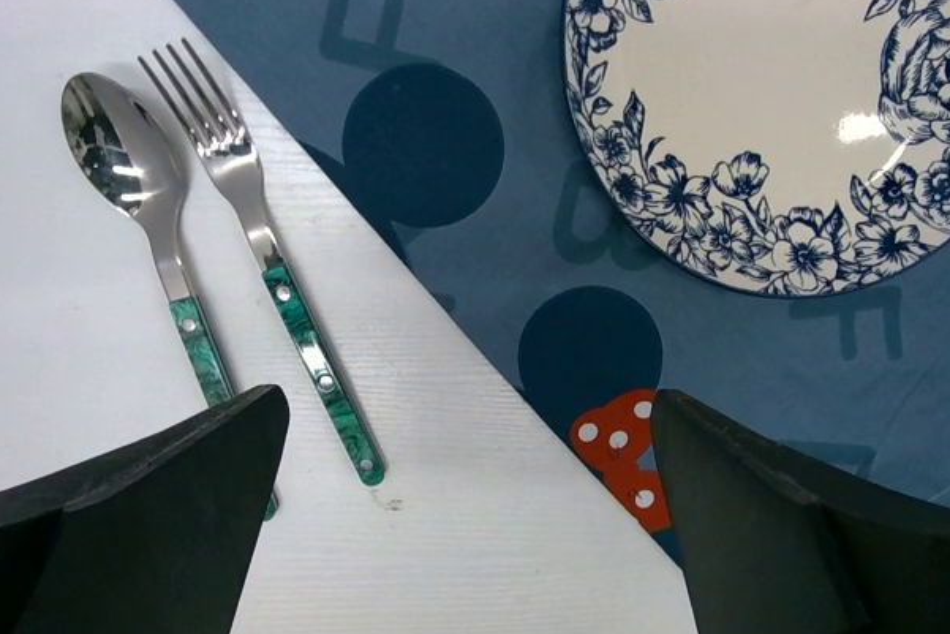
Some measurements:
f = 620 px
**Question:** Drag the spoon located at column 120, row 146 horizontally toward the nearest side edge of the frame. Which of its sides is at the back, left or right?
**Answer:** right

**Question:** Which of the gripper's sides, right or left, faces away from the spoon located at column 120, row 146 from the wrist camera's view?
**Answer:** right

